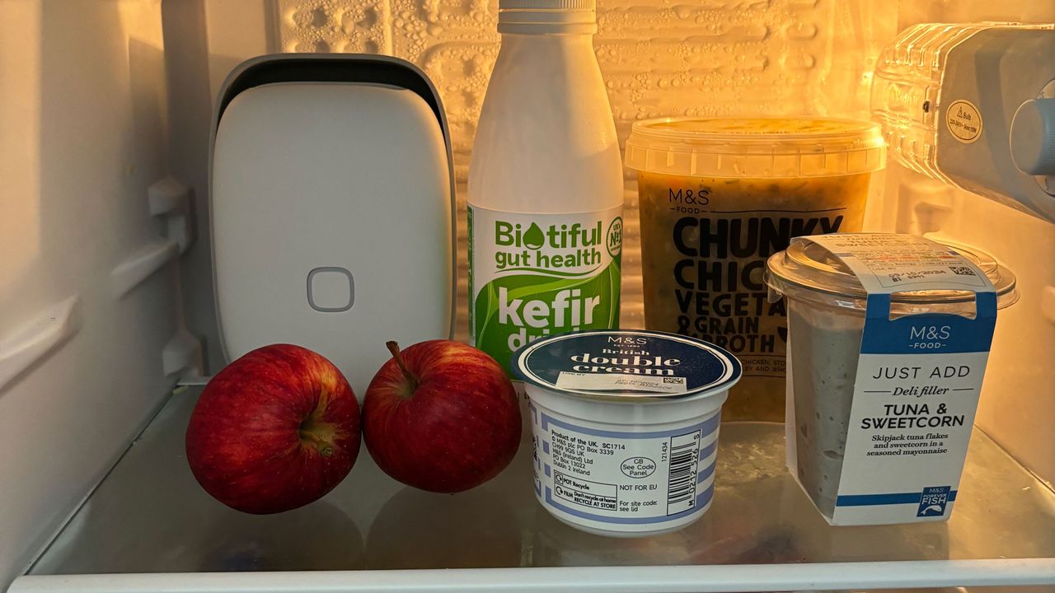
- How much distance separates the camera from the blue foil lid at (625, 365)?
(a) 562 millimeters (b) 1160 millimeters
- a
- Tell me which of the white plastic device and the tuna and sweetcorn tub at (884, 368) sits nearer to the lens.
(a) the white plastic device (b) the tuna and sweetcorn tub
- b
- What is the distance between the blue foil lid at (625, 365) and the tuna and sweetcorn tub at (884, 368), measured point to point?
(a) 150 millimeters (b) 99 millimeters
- b
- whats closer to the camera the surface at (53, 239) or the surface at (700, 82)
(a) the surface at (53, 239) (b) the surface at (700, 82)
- a
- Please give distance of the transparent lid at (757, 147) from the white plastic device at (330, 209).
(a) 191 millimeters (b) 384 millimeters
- a
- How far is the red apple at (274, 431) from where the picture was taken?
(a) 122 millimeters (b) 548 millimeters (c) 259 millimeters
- b
